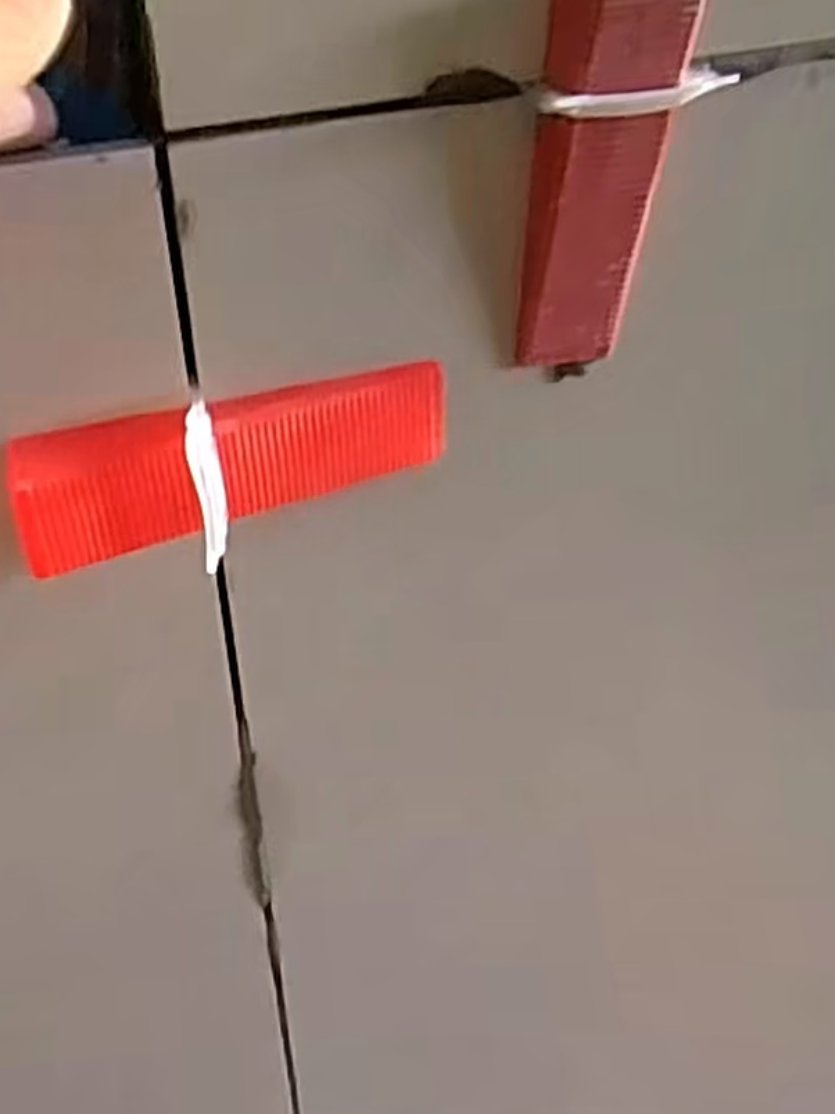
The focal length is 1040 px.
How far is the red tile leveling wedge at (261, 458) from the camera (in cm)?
19.8
